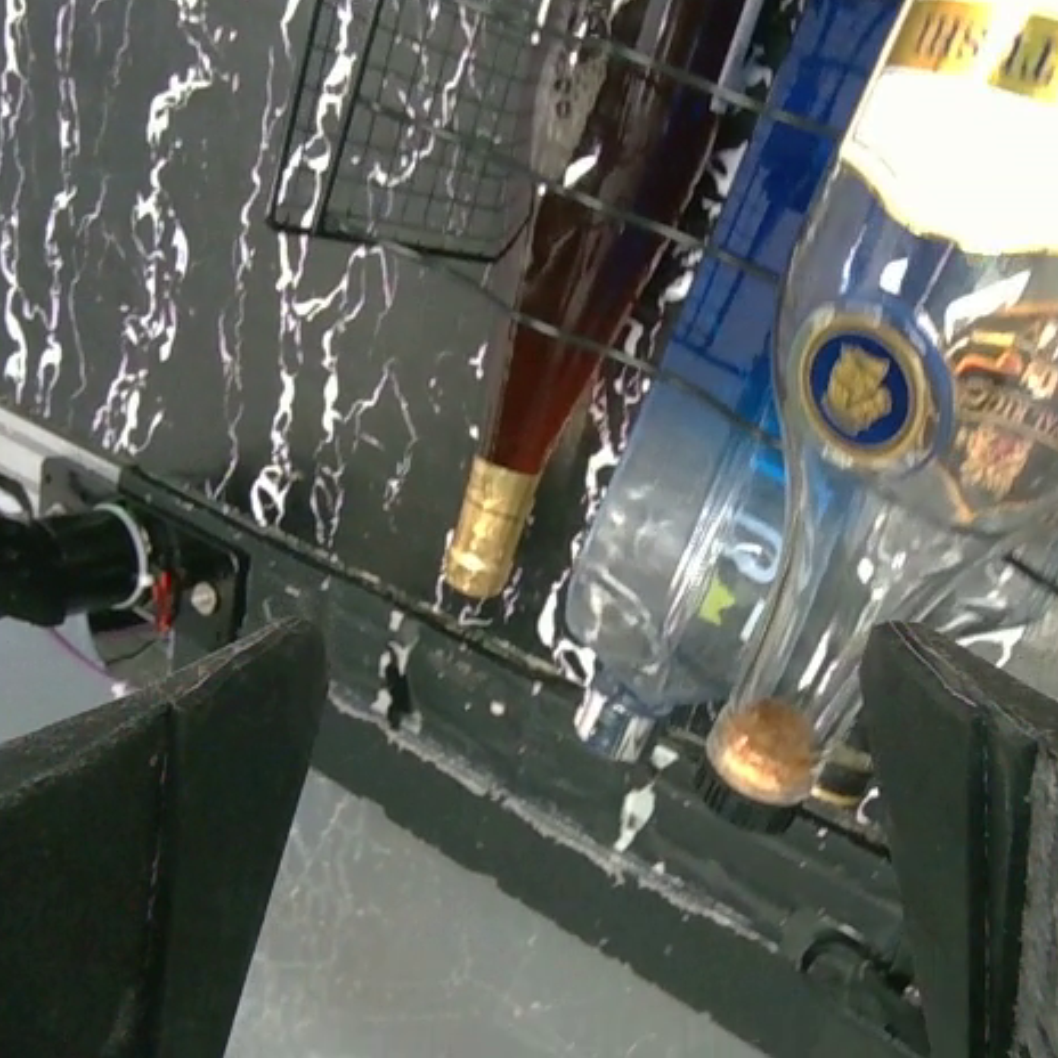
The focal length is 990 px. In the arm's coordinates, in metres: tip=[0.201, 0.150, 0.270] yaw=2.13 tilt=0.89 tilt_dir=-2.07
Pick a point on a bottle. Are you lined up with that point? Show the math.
Bottle: pixel (621, 135)
Where the gripper would land, going straight down: (817, 554)
Gap right in the picture ≈ -0.110 m
Gap up in the picture ≈ 0.128 m
Picture right, in the arm's axes = (cos(yaw), sin(yaw)) = (cos(2.13), sin(2.13)) = (-0.531, 0.848)
Picture up, in the arm's axes = (-sin(yaw), cos(yaw)) = (-0.848, -0.531)
Move = gap right × picture right + gap up × picture up = -0.110 × (-0.531, 0.848) + 0.128 × (-0.848, -0.531) = (-0.050, -0.161) m
Target = tip + move = (0.201, 0.150) + (-0.050, -0.161) = (0.151, -0.011) m
Distance to move = √((-0.050)² + (-0.161)²) = 0.169 m
Lined up (within 0.02 m)? 0.169 ≥ 0.02, so no
